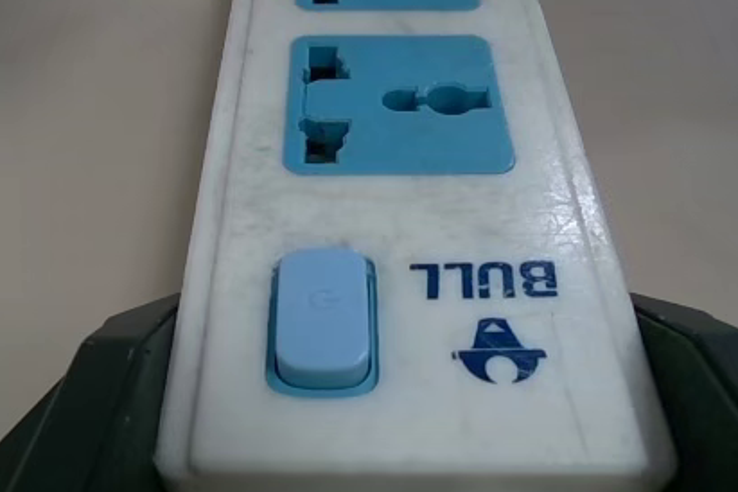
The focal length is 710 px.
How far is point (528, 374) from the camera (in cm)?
7.9
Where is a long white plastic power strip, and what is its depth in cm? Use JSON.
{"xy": [442, 462], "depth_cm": 7.3}
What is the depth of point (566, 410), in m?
0.076
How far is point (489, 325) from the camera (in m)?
0.083
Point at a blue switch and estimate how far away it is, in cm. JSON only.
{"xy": [322, 309], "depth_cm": 8.1}
